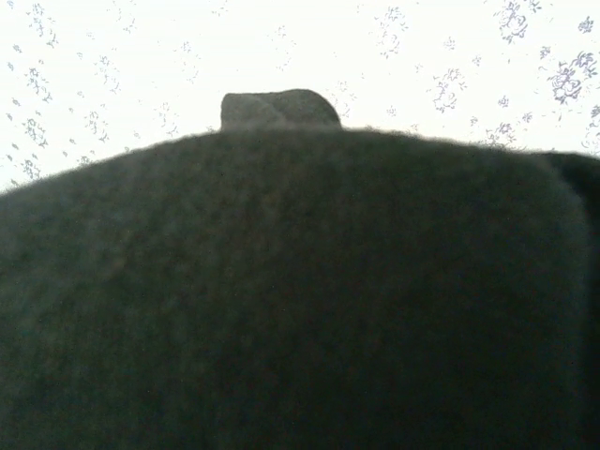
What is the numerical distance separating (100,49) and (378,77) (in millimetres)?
337

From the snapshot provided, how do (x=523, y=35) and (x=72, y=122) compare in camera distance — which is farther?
(x=72, y=122)

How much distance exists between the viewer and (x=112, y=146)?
53.3 cm

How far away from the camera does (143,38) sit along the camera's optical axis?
425 millimetres

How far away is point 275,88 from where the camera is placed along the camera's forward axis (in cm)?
42.9

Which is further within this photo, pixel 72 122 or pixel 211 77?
pixel 72 122

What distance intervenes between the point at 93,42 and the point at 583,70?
54.0 centimetres

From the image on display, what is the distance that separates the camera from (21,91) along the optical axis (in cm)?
50.7

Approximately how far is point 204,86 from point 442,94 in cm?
27.7

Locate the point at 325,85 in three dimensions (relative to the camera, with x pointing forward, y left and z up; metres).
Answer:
(0.415, -0.028, 0.159)

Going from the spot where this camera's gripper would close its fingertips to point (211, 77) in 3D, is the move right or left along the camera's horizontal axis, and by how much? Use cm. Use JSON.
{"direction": "left", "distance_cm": 10.9}

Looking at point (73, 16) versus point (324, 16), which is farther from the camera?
point (73, 16)

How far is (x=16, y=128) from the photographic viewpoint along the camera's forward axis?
0.552 m

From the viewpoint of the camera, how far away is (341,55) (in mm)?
391

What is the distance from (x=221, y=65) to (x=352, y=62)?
5.96 inches

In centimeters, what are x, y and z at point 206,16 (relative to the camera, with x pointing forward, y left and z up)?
(39.5, 10.3, 22.8)

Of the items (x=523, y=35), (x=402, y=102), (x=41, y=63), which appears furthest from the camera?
(x=41, y=63)

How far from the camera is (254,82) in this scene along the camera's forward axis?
1.413ft

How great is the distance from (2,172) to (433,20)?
27.58 inches

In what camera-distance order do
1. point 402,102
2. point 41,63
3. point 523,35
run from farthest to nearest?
point 41,63
point 402,102
point 523,35

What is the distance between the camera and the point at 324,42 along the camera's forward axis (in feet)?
1.269

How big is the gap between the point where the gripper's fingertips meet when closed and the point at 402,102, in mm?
376

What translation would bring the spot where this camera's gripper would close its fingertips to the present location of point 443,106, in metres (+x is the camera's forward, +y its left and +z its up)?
(0.307, -0.156, 0.166)

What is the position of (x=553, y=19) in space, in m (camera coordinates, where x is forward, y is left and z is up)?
(0.333, -0.232, 0.189)

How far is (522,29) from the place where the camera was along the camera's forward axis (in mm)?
342

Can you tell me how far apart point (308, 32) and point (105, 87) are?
0.921ft
